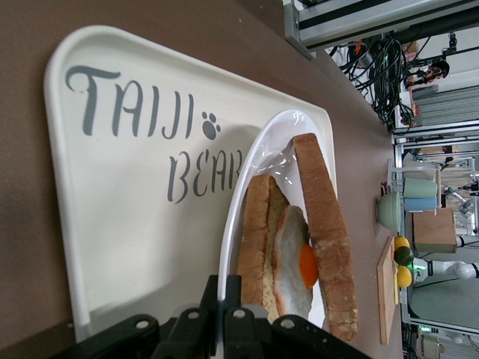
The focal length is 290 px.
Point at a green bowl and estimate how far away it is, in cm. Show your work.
Location: (388, 206)
Opposite edges: (387, 192), (389, 229)
Span in the image = sqrt((389 - 387)**2 + (229 - 192)**2) = 37 px
Actual span ~ 11.0 cm
Distance = focal length * actual span / span in the image = 290 * 11.0 / 37 = 86.2 cm
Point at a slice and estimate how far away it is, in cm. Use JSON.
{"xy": [330, 239], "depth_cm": 16.0}
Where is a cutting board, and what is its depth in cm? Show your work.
Location: (386, 267)
Opposite edges: (385, 245), (390, 333)
Span in the image = sqrt((390 - 385)**2 + (333 - 245)**2) = 88 px
Actual span ~ 27.3 cm
Distance = focal length * actual span / span in the image = 290 * 27.3 / 88 = 90.0 cm
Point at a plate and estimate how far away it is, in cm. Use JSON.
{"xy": [270, 156], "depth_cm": 21.9}
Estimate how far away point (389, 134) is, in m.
1.271
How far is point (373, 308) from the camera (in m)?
0.748
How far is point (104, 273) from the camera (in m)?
0.136
